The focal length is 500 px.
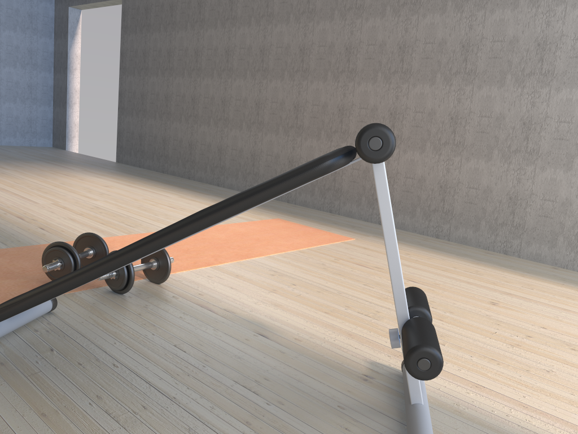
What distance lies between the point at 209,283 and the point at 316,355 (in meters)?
0.76

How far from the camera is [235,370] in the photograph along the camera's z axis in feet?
4.85

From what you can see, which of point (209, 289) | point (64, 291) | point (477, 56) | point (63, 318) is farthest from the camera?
point (477, 56)

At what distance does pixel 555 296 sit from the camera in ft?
8.44

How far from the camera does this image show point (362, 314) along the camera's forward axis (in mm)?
2040

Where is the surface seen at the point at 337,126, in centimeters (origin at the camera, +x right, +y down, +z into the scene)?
(42, -77, 428)

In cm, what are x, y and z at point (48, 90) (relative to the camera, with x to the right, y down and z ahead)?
(-368, -193, 765)

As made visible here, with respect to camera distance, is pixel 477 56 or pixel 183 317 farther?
pixel 477 56

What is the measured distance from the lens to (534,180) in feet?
10.8

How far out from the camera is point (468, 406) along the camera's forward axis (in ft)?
4.64

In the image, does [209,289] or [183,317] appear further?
[209,289]

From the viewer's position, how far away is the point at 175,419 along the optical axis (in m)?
1.21

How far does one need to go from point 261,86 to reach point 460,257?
2.60m

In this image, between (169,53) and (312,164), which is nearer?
(312,164)

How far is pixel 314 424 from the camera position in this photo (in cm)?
125

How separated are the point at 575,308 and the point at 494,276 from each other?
50cm

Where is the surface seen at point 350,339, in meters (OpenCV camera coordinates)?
(0.22, 0.44, 1.78)

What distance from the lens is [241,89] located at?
197 inches

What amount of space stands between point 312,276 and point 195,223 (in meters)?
1.40

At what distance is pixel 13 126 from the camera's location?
7377 mm

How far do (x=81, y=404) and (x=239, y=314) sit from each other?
752mm

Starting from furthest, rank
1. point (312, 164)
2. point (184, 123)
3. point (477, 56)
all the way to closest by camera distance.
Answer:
point (184, 123), point (477, 56), point (312, 164)

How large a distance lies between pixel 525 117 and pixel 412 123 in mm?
811
